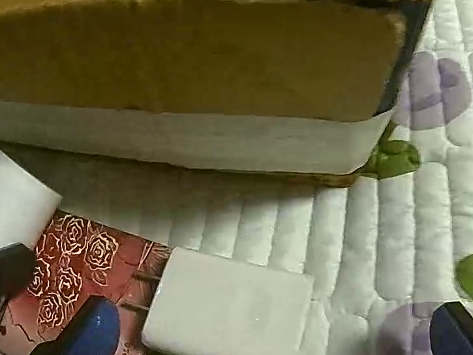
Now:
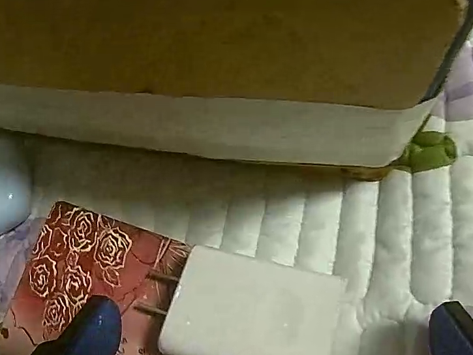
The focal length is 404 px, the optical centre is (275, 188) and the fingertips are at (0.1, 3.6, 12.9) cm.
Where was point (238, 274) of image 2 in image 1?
[216, 274]
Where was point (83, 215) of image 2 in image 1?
[74, 221]
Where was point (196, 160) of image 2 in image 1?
[181, 169]
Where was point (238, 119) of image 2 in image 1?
[215, 133]
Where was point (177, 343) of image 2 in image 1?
[159, 337]
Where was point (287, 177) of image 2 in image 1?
[263, 184]
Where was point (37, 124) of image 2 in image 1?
[35, 137]
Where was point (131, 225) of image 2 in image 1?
[118, 229]
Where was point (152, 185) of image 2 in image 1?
[146, 192]
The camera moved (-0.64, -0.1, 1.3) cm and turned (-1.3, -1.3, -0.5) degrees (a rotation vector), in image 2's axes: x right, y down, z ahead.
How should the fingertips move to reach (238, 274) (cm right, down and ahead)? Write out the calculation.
In image 1: (216, 274)
Lens distortion: too large to triangulate
Depth ≈ 12.4 cm
Right of the camera = (x - centre x) × depth / focal length = (238 - 275) × 12.4 / 404 = -1.1 cm
Down from the camera = (y - centre y) × depth / focal length = (274 - 188) × 12.4 / 404 = 2.6 cm
Offset = (right, down, depth) - fingertips = (-1.1, 2.6, 12.4) - (0.1, 3.6, 12.9) = (-1.2, -1.0, -0.5) cm
Between the fingers? maybe
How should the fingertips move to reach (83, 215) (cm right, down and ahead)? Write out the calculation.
In image 1: (74, 221)
Lens distortion: too large to triangulate
Depth ≈ 15.0 cm
Right of the camera ≈ -7.8 cm
Down from the camera ≈ 1.1 cm
Offset = (right, down, depth) - fingertips = (-7.8, 1.1, 15.0) - (0.1, 3.6, 12.9) = (-7.9, -2.5, 2.1) cm
Between the fingers? no
